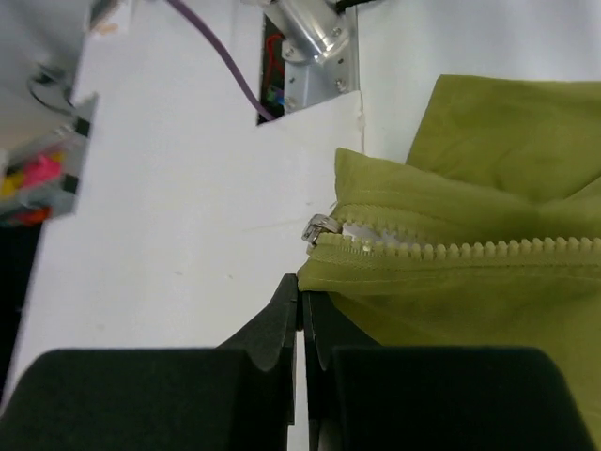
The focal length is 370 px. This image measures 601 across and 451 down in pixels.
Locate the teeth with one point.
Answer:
(467,249)

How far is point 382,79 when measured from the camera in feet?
1.168

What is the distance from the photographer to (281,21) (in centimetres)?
37.0

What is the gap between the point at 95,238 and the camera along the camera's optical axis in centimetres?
54.9

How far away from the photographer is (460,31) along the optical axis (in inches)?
12.84

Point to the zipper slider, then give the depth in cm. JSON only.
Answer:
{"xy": [321, 225], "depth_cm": 11.6}

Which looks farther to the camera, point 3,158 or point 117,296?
point 3,158

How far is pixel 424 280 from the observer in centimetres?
11.1

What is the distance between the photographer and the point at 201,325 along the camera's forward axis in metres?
0.391

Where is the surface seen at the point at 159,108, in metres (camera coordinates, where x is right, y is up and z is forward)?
(-0.221, 0.181, 0.547)

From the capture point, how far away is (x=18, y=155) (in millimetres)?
734

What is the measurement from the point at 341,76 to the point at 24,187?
2.217ft

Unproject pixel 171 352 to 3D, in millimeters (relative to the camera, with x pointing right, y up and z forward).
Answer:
(-13, -11, 34)

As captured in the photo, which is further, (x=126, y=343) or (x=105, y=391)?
(x=126, y=343)

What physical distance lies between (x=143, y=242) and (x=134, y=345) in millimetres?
129

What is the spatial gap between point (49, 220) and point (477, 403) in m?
0.773

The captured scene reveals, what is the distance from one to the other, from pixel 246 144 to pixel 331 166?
0.123 meters

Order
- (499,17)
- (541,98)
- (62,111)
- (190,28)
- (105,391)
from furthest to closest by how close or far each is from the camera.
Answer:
(62,111), (190,28), (499,17), (541,98), (105,391)

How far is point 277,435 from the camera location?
62 mm
